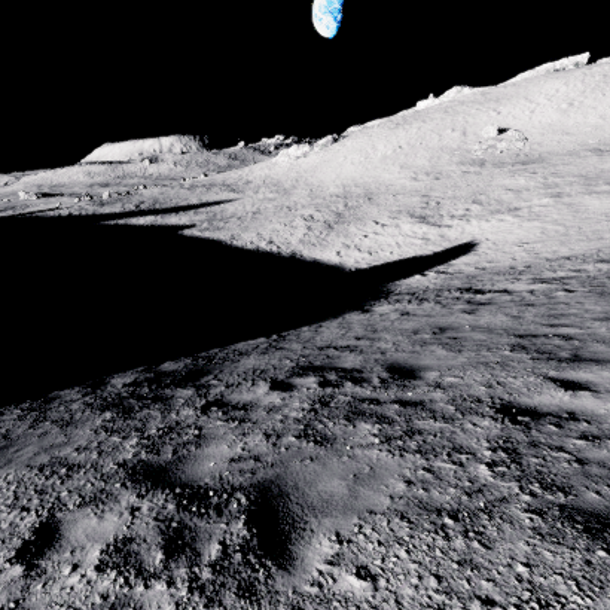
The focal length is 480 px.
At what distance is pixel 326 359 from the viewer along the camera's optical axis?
365 inches

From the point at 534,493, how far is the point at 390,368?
421cm

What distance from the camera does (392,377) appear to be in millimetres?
7106

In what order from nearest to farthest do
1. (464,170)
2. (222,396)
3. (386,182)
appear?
(222,396) → (464,170) → (386,182)

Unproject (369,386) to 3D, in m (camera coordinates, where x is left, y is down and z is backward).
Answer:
(-0.95, 1.20, -6.85)

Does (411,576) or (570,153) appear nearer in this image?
(411,576)

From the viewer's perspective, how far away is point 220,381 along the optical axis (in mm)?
8402

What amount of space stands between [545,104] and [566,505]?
246 ft

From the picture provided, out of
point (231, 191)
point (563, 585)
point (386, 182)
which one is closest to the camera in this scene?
point (563, 585)

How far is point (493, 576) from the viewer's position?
2.71 m

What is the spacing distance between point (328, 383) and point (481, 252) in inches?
970

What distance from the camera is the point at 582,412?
484 cm

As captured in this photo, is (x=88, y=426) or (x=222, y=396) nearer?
(x=88, y=426)

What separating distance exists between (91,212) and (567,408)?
256 feet

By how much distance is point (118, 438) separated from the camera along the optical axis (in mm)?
6038

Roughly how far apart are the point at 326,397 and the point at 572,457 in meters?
3.28

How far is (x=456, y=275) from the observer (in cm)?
2455

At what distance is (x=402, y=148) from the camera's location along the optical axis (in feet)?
231

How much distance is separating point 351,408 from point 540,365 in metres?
2.84

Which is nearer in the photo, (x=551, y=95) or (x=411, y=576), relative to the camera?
(x=411, y=576)

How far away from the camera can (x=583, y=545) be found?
2836 mm

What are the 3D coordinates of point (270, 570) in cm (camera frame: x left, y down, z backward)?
(24, 183, -310)

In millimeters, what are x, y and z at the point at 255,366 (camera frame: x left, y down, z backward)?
(977, 1256, -9410)
